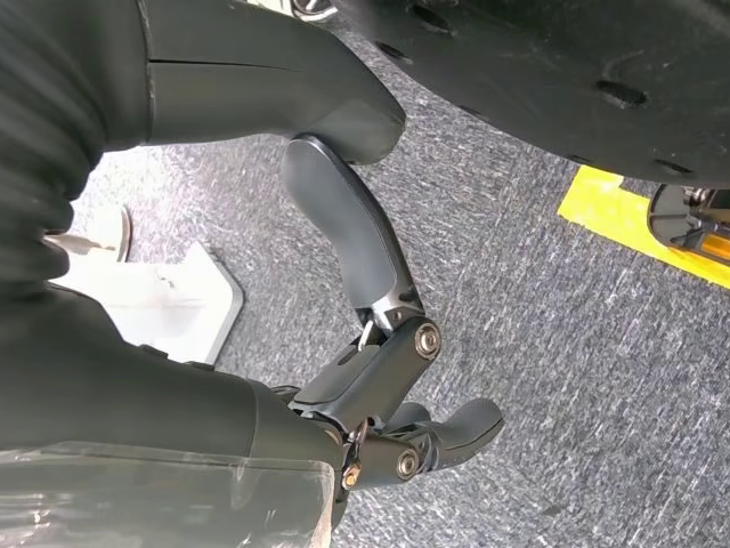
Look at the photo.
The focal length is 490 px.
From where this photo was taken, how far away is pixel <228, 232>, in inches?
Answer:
51 inches
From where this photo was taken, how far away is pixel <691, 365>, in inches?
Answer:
21 inches
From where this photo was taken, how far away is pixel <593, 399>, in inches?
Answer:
24 inches
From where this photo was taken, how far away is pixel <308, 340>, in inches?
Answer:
41 inches
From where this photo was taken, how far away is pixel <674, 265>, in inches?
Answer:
23 inches
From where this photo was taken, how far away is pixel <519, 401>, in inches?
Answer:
27 inches
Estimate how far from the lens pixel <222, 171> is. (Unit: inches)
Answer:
53 inches
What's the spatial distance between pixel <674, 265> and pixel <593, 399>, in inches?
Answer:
8 inches
